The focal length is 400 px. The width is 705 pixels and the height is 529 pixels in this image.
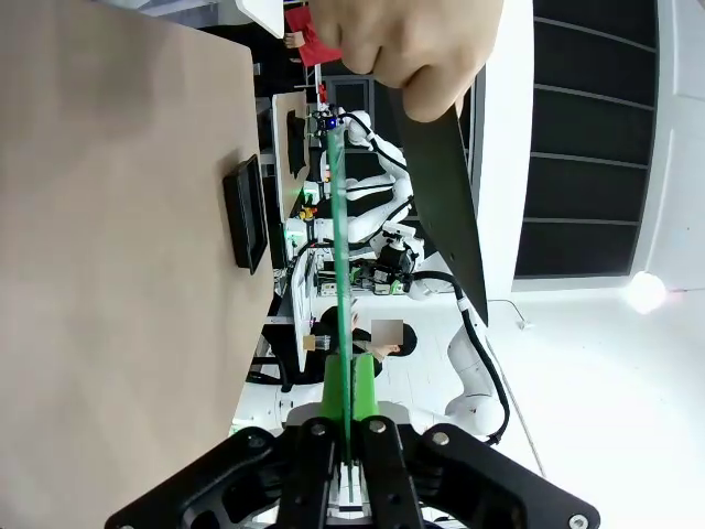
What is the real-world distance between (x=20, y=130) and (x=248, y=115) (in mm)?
611

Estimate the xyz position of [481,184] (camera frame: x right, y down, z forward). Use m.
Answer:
(1.545, -1.021, 4.512)

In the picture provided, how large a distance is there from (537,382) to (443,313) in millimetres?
1627

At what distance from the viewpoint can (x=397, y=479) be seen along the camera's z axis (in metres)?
0.084

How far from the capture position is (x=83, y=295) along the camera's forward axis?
0.841 ft

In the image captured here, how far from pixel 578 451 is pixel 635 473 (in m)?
0.598

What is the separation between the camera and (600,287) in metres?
5.185

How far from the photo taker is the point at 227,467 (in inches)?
3.51

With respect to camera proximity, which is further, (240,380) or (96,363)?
(240,380)

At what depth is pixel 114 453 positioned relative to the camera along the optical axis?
0.271 m

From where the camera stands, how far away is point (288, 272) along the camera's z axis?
197.8cm

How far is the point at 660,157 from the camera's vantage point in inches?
163.87

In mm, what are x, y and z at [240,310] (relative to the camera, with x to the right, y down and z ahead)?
(-199, 71, 695)

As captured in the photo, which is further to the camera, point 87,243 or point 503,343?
point 503,343

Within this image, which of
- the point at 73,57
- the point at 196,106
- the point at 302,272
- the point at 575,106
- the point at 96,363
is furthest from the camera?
the point at 575,106

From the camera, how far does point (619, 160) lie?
4.422m

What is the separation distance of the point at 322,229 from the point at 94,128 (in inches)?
67.63

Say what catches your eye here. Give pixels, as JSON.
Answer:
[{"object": "clipboard", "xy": [441, 187]}, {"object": "PCB", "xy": [338, 277]}]
